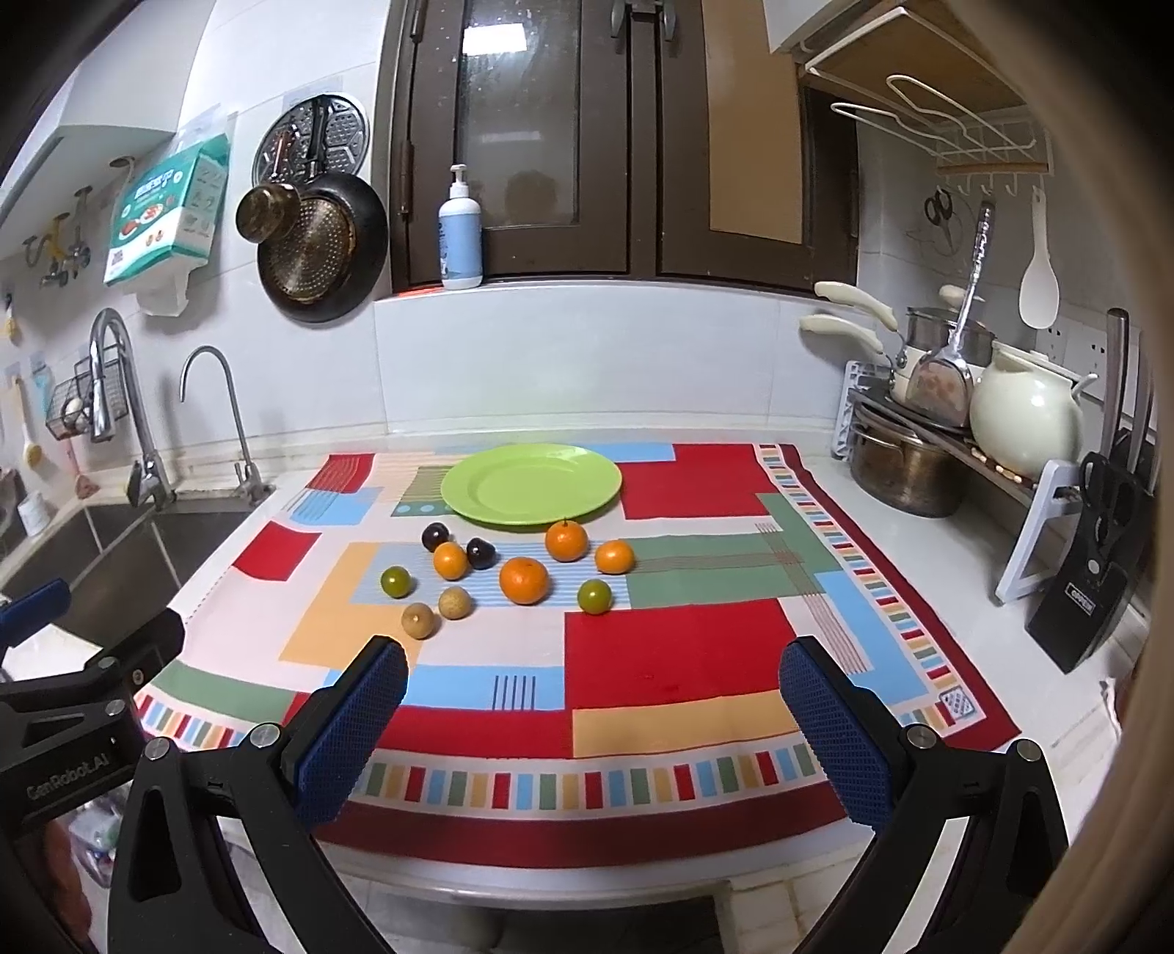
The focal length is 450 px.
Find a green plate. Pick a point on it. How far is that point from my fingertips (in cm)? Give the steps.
Where the fingertips would meet: pixel (597, 629), depth ≈ 12.9 cm
Green plate: pixel (530, 483), depth ≈ 56.5 cm
Forward = object depth - fingertip depth = 56.5 - 12.9 = 43.6 cm
Right of the fingertips ≈ -8.1 cm
Down from the fingertips ≈ -6.4 cm
Total distance = √(forward² + right² + down²) = √(43.6² + (-8.1)² + (-6.4)²) = 44.8 cm
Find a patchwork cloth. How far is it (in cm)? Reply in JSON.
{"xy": [676, 639], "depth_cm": 33.4}
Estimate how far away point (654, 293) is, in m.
0.56
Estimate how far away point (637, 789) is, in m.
0.22
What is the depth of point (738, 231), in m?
0.58
